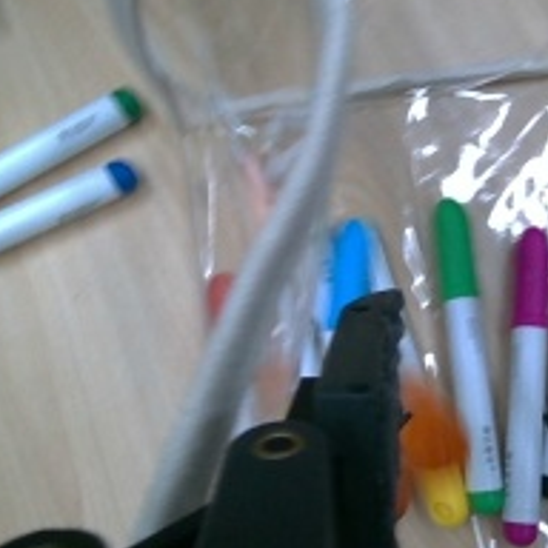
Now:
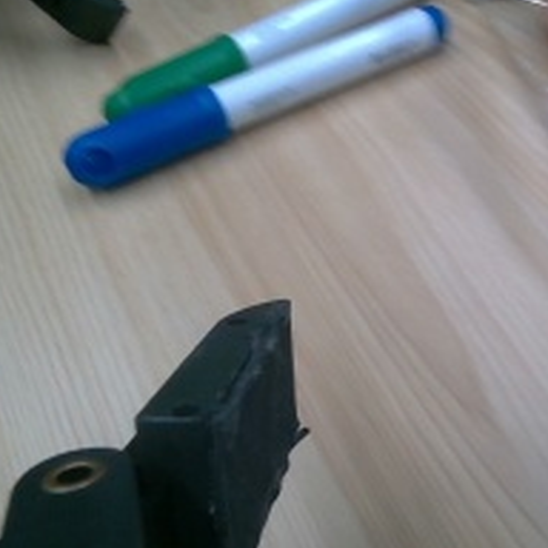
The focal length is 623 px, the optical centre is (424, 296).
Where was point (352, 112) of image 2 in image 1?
[44, 258]
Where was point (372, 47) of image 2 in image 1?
[58, 206]
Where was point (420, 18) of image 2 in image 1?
[102, 178]
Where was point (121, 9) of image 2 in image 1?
out of view
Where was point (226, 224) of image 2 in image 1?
out of view
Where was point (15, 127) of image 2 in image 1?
out of view
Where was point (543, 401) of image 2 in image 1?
[121, 525]
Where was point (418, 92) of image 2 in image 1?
[103, 239]
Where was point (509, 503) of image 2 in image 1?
out of view
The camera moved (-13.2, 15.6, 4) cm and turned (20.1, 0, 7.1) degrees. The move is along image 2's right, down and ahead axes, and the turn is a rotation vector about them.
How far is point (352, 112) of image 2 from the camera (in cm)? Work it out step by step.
In image 1: (44, 258)
Lens distortion: small
Without the rotation = (44, 258) rotated by (-20.1, 0, -7.1) degrees = (35, 533)
Disparity in y = 533 − 112 = 421 px
Pixels from centre = 533 − 296 = 237 px
Depth = (focal length × move down − pixels from centre × move ahead) / disparity = (623 × 15.6 − 237 × 4) / 421 = (9718.8 − 948) / 421 = 8770.8 / 421 = 20.8 cm
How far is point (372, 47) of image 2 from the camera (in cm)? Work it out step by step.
In image 1: (58, 206)
Lens distortion: small
Without the rotation = (58, 206) rotated by (-20.1, 0, -7.1) degrees = (54, 474)
Disparity in y = 474 − 47 = 427 px
Pixels from centre = 474 − 296 = 178 px
Depth = (focal length × move down − pixels from centre × move ahead) / disparity = (623 × 15.6 − 178 × 4) / 427 = (9718.8 − 712) / 427 = 9006.8 / 427 = 21.1 cm
